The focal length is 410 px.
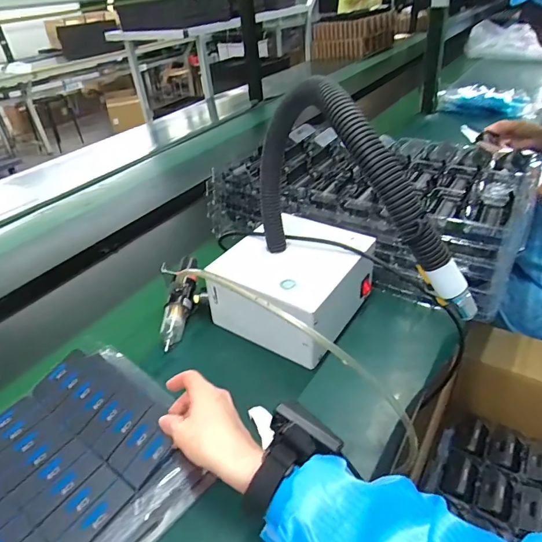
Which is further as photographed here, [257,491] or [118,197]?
[118,197]

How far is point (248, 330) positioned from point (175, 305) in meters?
0.11

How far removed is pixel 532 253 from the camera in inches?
34.70

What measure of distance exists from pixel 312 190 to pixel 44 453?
0.51m

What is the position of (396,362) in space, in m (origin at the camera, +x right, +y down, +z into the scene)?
(0.167, 0.121, 0.545)

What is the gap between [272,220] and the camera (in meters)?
0.57

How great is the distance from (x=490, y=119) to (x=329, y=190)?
88.3 centimetres

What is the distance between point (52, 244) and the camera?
3.368 ft

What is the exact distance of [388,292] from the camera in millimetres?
656

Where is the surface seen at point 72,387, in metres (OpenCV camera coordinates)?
(-0.241, 0.142, 0.500)

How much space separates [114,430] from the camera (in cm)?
44.9

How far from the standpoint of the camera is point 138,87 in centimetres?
226.8

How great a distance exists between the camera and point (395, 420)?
445mm

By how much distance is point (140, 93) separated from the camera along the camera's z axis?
227.0 centimetres

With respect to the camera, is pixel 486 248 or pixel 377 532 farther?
pixel 486 248

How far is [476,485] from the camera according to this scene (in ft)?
2.35

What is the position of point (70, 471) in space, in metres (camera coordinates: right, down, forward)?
(-0.204, 0.204, 0.420)

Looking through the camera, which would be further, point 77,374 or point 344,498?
point 77,374

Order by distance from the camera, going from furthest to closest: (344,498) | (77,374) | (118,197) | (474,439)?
(118,197)
(474,439)
(77,374)
(344,498)

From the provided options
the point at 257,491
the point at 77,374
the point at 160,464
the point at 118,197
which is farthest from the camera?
the point at 118,197

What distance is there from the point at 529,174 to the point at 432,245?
488 mm

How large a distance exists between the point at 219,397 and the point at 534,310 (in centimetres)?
77.6

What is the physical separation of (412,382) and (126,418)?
0.34 meters
